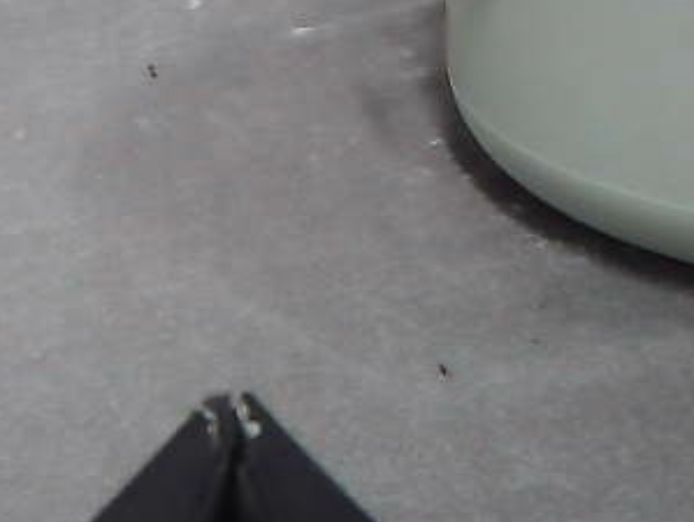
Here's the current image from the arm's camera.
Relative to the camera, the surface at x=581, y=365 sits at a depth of 319 millimetres.
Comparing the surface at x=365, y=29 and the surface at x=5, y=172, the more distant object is the surface at x=365, y=29.
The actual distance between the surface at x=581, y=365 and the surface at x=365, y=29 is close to 263 millimetres.
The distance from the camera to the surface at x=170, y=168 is 440 millimetres.
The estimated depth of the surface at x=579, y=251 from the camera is 364 millimetres.
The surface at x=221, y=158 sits 441 millimetres from the camera.
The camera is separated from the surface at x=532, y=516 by 276 millimetres.
